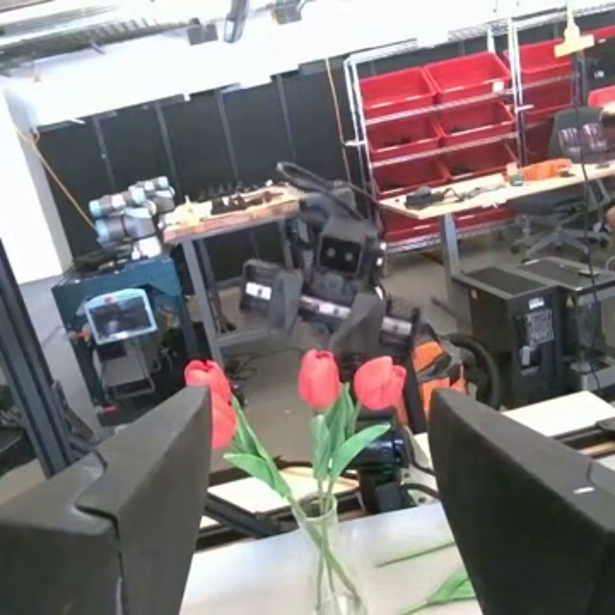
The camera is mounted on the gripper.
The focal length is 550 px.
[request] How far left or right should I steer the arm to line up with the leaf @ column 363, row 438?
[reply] 2.8 inches right
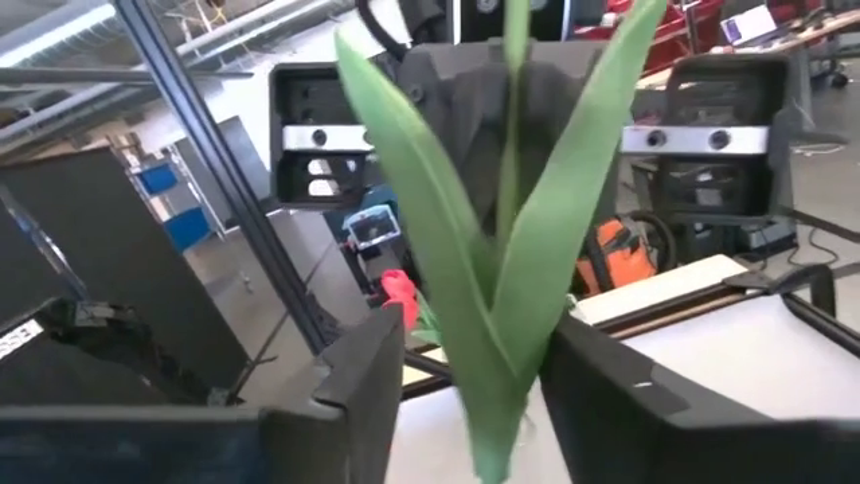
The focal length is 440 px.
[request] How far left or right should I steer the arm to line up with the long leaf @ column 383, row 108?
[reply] 0.8 inches left
